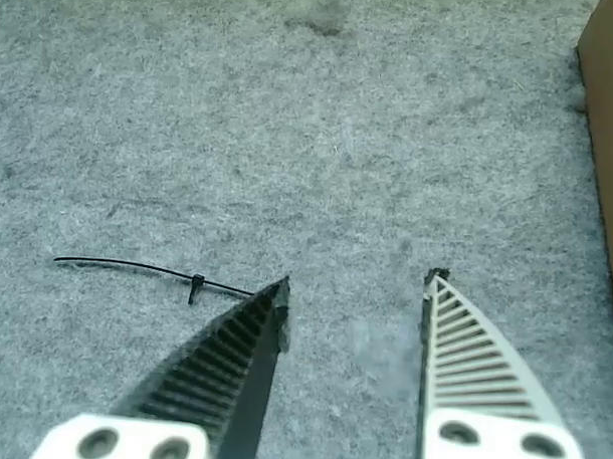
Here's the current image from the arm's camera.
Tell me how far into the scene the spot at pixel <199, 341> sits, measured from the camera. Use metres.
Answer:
It's about 0.101 metres away.
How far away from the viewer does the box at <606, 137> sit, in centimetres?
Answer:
About 20.1 centimetres from the camera.
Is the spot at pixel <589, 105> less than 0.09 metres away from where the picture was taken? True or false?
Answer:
false
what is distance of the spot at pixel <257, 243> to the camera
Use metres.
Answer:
Roughly 0.217 metres from the viewpoint.
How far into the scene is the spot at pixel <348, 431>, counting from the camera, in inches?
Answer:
Maybe 7.4 inches.
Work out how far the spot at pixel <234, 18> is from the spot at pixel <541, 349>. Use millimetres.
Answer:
About 232 millimetres.
